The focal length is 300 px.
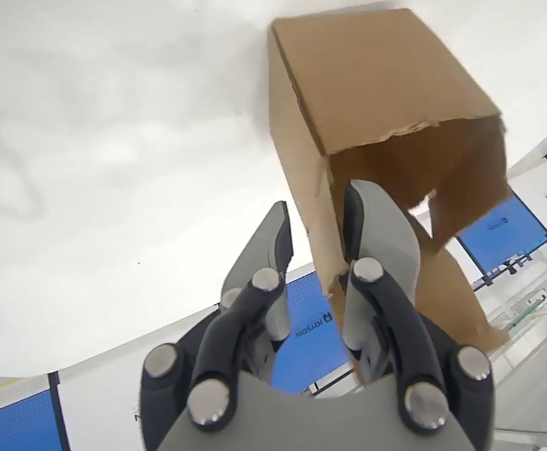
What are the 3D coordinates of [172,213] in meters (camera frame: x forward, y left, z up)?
(0.222, 0.070, 0.009)

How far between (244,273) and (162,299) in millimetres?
314

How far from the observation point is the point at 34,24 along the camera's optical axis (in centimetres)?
9.2

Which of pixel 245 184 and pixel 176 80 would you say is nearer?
pixel 176 80

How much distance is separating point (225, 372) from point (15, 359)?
0.405m

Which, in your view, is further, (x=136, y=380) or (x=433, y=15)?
(x=136, y=380)

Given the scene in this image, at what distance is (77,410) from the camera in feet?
8.696

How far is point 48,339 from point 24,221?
23.1 centimetres

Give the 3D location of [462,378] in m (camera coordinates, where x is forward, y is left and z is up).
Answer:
(0.063, -0.043, -0.035)

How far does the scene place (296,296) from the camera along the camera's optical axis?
3.324m

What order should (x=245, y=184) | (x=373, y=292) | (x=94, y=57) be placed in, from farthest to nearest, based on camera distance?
(x=245, y=184)
(x=94, y=57)
(x=373, y=292)

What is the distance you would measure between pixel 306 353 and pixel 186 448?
3.185 metres

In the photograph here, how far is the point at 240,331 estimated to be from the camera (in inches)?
3.04

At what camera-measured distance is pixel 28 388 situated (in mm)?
2635

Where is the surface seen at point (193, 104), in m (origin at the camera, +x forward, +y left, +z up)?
(0.142, 0.037, 0.058)

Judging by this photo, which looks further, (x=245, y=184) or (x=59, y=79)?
(x=245, y=184)

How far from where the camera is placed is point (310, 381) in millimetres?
2888

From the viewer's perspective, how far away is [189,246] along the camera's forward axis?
28.2 cm

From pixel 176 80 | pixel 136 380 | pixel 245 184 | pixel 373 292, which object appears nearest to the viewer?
pixel 373 292

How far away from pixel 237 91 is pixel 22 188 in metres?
0.113

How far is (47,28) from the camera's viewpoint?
3.70 inches

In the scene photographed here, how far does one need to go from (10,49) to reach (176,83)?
56 millimetres

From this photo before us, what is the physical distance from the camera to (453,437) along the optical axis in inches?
2.09
